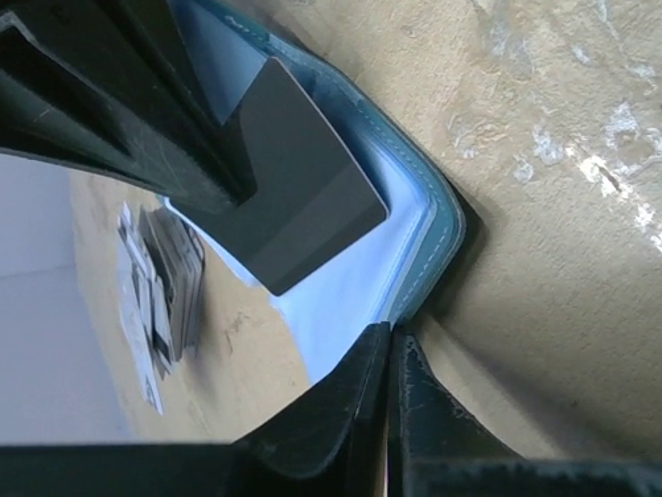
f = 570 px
camera-nearest of the surface at (x=165, y=266) and the surface at (x=307, y=242) = surface at (x=307, y=242)
lens-to-surface at (x=508, y=214) distance (cm) = 13
distance from camera to the surface at (x=563, y=120) (cm) = 11
which farther the surface at (x=601, y=287) vs the surface at (x=460, y=33) = surface at (x=460, y=33)
depth reading for the surface at (x=226, y=220) (cm) = 21
